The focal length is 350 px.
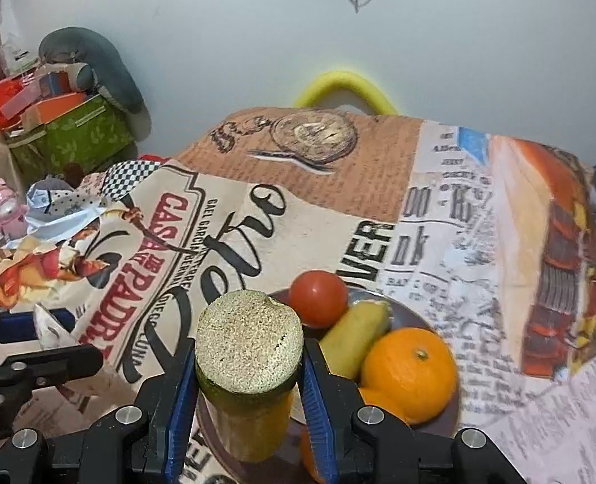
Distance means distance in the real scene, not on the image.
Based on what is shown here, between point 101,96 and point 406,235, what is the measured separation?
1.482 metres

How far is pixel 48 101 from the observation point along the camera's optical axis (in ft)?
3.467

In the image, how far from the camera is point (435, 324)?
29.1 centimetres

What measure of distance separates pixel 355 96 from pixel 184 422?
1.252 metres

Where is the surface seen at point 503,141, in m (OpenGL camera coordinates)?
(0.312, 0.153, -0.444)

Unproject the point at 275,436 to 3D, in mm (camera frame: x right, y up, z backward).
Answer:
(-7, -79, -127)

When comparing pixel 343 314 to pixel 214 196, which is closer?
pixel 343 314

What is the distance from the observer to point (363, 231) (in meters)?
0.388

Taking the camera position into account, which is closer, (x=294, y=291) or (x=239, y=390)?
(x=239, y=390)

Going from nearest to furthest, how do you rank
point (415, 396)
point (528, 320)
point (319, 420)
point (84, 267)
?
1. point (319, 420)
2. point (415, 396)
3. point (528, 320)
4. point (84, 267)

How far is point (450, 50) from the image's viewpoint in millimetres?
976

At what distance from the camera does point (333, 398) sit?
0.270 ft

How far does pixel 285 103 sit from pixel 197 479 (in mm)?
1290

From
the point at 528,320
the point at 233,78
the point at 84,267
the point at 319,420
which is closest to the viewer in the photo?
the point at 319,420

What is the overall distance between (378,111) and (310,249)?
0.976 metres

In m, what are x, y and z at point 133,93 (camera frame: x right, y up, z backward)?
(-0.691, 0.666, -1.310)

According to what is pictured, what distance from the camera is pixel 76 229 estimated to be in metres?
0.571

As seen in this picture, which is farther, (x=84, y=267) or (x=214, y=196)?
(x=214, y=196)

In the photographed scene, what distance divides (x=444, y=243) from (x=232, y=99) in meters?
1.198

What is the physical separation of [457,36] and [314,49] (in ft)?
1.662

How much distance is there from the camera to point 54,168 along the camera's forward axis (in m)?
1.170

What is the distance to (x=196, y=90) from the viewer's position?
1.319m

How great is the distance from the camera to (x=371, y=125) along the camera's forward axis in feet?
1.743
